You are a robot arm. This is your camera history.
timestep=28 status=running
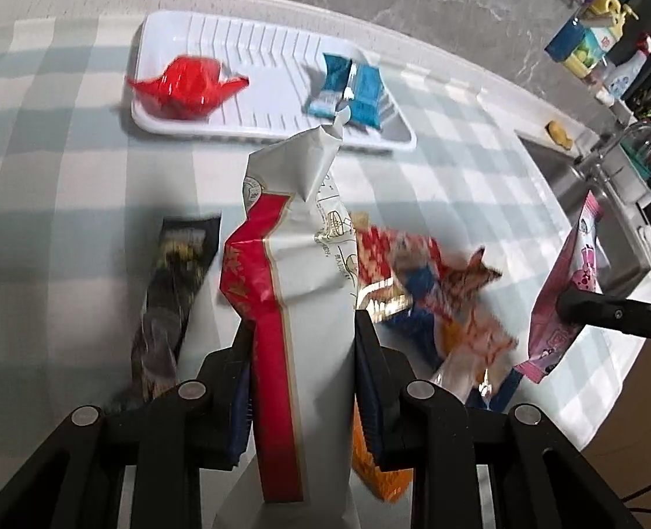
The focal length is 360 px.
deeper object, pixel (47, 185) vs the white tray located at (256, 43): the white tray located at (256, 43)
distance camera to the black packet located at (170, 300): 8 in
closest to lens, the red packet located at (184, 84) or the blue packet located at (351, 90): the red packet
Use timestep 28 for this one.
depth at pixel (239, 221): 12 in
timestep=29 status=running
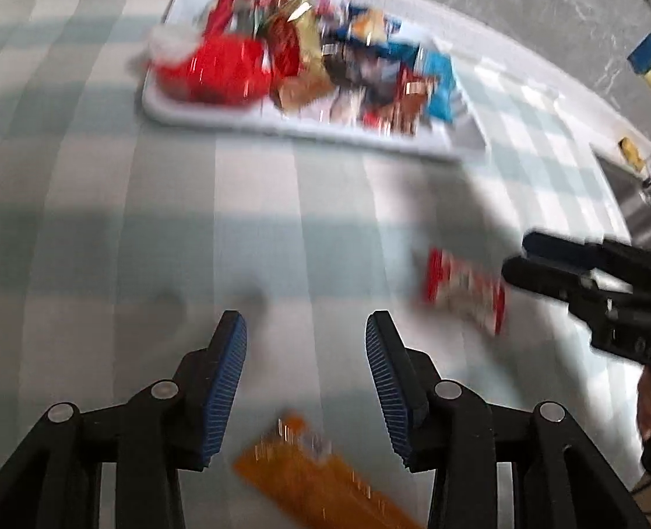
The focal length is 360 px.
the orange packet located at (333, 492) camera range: 7 in
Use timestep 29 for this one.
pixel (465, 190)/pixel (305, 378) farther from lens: pixel (465, 190)
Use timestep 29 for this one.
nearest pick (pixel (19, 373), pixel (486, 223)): pixel (19, 373)
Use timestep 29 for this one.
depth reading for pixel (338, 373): 9 in
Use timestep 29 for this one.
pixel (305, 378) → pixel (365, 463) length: 3 in
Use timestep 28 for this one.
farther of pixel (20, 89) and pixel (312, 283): pixel (20, 89)
